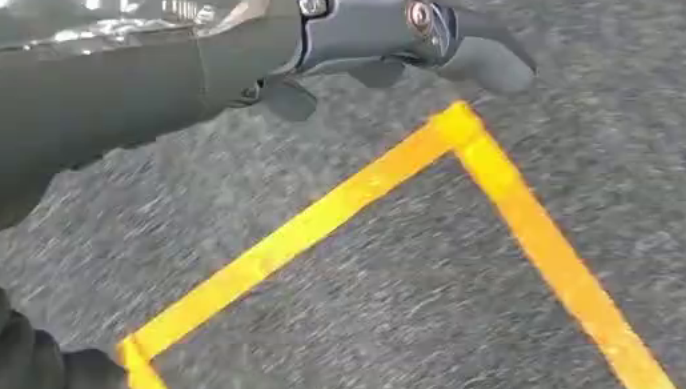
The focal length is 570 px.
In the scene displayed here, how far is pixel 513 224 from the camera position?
0.385 m

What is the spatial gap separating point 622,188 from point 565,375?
0.433 ft

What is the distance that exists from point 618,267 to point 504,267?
0.076m

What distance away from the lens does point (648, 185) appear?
36.4 centimetres

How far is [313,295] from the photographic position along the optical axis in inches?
16.40

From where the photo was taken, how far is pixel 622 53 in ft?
1.233

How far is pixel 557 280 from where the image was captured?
37.4 cm

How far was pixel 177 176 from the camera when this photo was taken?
17.80 inches

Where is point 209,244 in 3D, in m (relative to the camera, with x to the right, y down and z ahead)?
(-0.099, 0.038, 0.441)

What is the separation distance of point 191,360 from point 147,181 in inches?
5.55

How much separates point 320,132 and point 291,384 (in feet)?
0.607

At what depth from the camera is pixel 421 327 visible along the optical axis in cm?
39.5

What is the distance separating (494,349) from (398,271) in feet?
0.282

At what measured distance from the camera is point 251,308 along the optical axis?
0.428m

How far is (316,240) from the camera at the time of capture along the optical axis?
419 millimetres

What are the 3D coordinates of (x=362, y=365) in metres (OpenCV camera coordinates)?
(0.015, 0.123, 0.404)

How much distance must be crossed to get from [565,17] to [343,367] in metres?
0.292

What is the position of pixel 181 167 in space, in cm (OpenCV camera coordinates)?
(-12.2, -2.0, 45.2)
